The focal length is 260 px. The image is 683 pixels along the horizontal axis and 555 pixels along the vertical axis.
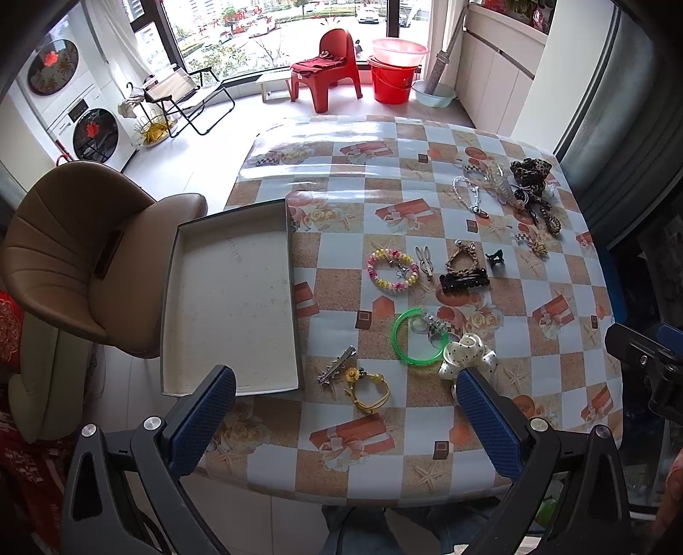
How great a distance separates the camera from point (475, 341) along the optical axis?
0.282m

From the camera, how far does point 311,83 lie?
49.73 inches

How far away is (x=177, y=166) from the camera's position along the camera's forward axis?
1380mm

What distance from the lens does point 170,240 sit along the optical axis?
1.898ft

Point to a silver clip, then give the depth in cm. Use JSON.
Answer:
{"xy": [336, 370], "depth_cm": 32.5}

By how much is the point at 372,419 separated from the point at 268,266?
263 mm

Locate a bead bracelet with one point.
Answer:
[392,271]

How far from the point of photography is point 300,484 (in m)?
0.264

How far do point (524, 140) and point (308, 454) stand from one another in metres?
1.069

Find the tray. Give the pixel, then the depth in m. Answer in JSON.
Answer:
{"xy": [242, 334], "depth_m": 0.348}

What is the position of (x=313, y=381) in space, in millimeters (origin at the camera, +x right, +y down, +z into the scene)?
(-41, 116, 325)

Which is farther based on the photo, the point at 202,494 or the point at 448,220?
the point at 202,494

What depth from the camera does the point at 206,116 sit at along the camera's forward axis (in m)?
1.607

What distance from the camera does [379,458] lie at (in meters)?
0.277

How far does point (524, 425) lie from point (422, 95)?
199.7 centimetres

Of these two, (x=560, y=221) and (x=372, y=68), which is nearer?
(x=560, y=221)

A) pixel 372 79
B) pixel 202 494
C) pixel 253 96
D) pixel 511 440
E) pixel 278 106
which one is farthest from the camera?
pixel 253 96

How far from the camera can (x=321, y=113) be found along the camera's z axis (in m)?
1.459

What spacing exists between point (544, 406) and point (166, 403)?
120.7 cm

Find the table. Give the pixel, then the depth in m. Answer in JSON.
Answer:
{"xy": [487, 468], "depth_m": 0.254}

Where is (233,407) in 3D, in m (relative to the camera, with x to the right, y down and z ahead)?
(-0.152, 0.158, 0.313)

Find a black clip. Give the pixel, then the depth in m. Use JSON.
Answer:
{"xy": [464, 281], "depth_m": 0.359}

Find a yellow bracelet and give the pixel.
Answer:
(370, 389)
